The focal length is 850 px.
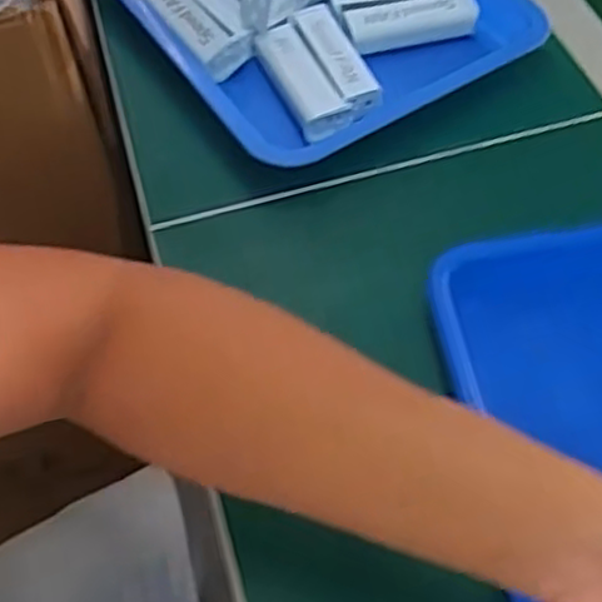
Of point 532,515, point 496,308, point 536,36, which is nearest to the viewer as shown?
point 532,515

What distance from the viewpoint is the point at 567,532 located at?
32.8cm

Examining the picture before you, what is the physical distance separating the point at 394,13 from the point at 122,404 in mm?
414

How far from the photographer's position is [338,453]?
348mm

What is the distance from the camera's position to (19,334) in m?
0.344

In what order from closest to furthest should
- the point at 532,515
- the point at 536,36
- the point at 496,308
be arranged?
the point at 532,515
the point at 496,308
the point at 536,36

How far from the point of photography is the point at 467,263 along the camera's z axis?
517mm

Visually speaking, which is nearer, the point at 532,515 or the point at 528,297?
the point at 532,515

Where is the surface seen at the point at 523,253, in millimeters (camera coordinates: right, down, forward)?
(137, -31, 521)

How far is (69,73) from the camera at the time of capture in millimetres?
598

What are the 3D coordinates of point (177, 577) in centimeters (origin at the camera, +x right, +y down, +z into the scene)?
(-8.1, 17.8, 59.1)

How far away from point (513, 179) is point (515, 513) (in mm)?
331

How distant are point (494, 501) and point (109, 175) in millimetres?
496

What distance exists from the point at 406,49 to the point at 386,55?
0.055ft

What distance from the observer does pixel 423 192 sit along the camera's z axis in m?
0.598

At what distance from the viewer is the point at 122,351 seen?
34.9 centimetres

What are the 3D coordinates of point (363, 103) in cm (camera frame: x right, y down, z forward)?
(4.5, -14.2, 59.0)

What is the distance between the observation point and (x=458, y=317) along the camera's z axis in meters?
0.525

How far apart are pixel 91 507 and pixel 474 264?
12.55 inches

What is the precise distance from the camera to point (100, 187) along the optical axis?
0.743 metres

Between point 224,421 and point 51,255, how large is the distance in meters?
0.102

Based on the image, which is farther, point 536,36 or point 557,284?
point 536,36
